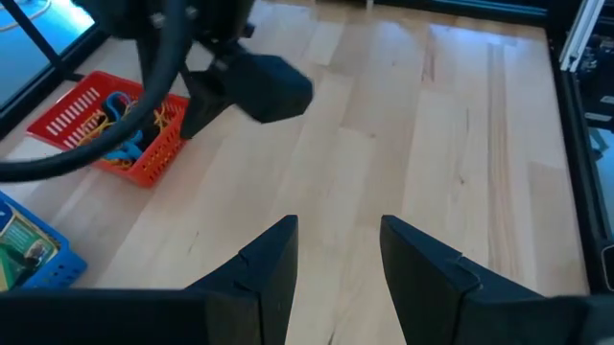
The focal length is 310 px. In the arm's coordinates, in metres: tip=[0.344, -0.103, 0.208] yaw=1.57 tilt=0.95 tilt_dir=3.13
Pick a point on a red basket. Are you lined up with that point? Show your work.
Red basket: pixel (60, 128)
Going straight down, the gripper lands at: (316, 328)
Gap right in the image ≈ -0.313 m
Gap up in the image ≈ 0.213 m
Image right, in the arm's axes = (cos(yaw), sin(yaw)) = (cos(1.57), sin(1.57)) = (0.001, 1.000)
Image up, in the arm's axes = (-sin(yaw), cos(yaw)) = (-1.000, 0.001)
Move = gap right × image right + gap up × image up = -0.313 × (0.001, 1.000) + 0.213 × (-1.000, 0.001) = (-0.213, -0.313) m
Goal = tip + move = (0.344, -0.103) + (-0.213, -0.313) = (0.131, -0.416) m
Distance to move = √((-0.213)² + (-0.313)²) = 0.379 m
Lined up (within 0.02 m)? 0.379 ≥ 0.02, so no
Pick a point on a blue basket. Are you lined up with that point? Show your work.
Blue basket: pixel (64, 267)
Going straight down, the gripper lands at: (316, 328)
Gap right in the image ≈ -0.236 m
Gap up in the image ≈ 0.045 m
Image right, in the arm's axes = (cos(yaw), sin(yaw)) = (cos(1.57), sin(1.57)) = (0.001, 1.000)
Image up, in the arm's axes = (-sin(yaw), cos(yaw)) = (-1.000, 0.001)
Move = gap right × image right + gap up × image up = -0.236 × (0.001, 1.000) + 0.045 × (-1.000, 0.001) = (-0.045, -0.236) m
Goal = tip + move = (0.344, -0.103) + (-0.045, -0.236) = (0.299, -0.339) m
Distance to move = √((-0.045)² + (-0.236)²) = 0.240 m
Lined up (within 0.02 m)? 0.240 ≥ 0.02, so no
